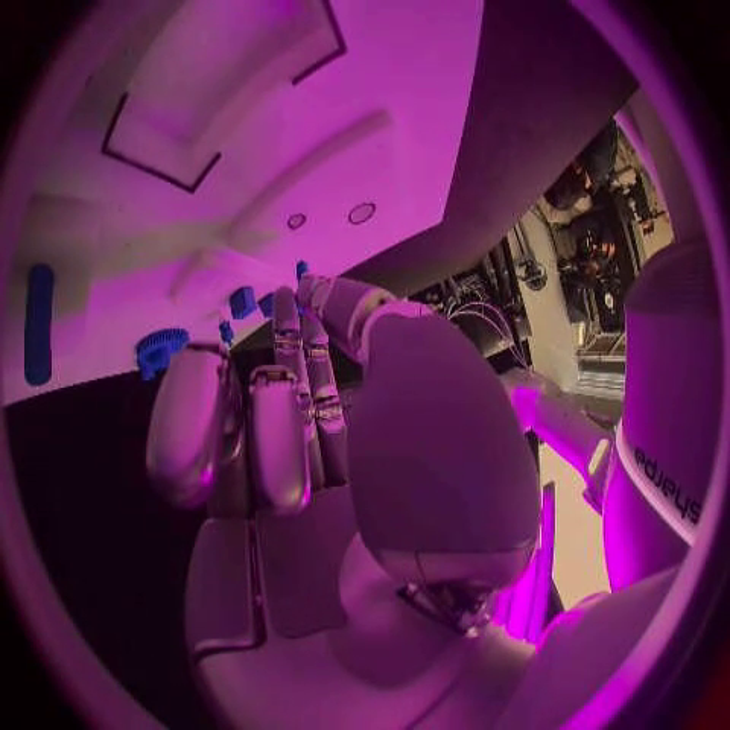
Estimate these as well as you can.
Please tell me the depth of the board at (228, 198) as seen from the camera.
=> roughly 8.1 cm
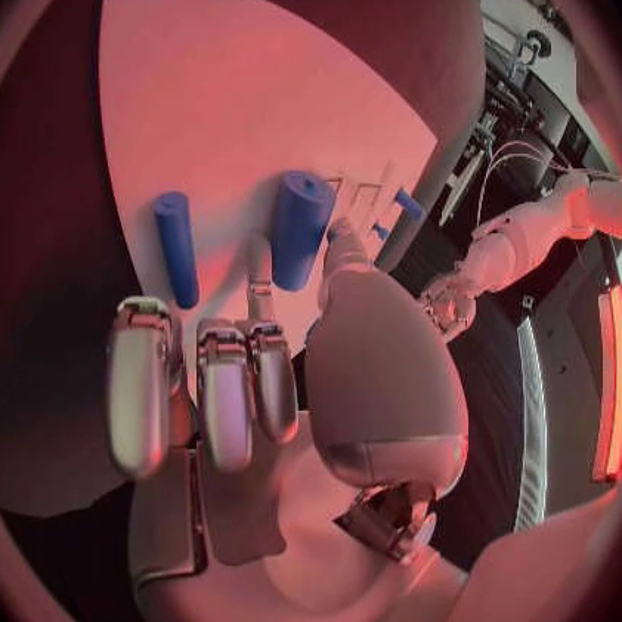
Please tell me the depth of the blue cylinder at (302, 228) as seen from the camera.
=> roughly 10.5 cm
